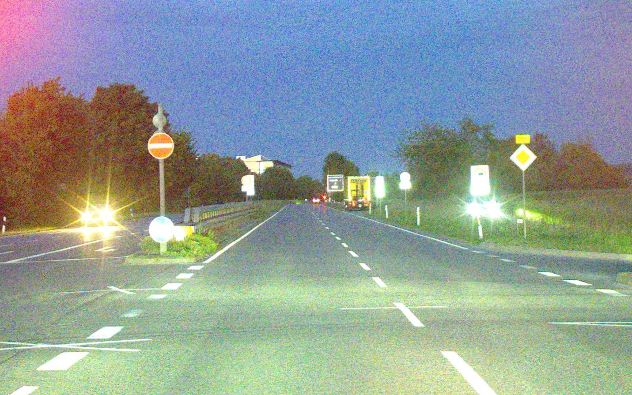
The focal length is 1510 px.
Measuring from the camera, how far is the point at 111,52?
3480cm

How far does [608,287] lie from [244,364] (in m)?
13.6

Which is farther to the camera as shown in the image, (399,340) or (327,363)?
(399,340)

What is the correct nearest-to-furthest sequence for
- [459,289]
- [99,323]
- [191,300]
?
1. [99,323]
2. [191,300]
3. [459,289]

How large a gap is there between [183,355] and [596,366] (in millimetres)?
3925

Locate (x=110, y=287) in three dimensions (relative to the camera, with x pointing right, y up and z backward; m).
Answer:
(-3.53, -1.53, -25.95)

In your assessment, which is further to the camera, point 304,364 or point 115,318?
point 115,318

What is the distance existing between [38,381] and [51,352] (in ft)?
7.71

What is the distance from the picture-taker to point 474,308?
20947 mm

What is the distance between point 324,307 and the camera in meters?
20.9

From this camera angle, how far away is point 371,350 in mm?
15080

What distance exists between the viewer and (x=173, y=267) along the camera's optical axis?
31349mm

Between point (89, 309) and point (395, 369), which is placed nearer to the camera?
point (395, 369)

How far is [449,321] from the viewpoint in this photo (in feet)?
61.3

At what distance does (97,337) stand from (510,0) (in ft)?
102

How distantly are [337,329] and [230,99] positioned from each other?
1839cm

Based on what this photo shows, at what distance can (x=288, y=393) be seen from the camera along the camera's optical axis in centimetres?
1172

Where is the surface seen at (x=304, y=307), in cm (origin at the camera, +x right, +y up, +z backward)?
(-15, -151, -2082)

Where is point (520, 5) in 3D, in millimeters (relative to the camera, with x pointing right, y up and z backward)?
(6130, 5711, -45403)

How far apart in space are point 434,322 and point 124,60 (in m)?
17.7

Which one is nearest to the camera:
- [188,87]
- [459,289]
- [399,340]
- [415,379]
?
[415,379]

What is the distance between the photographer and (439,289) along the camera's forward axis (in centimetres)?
2517

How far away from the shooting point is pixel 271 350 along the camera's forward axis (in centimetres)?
1511
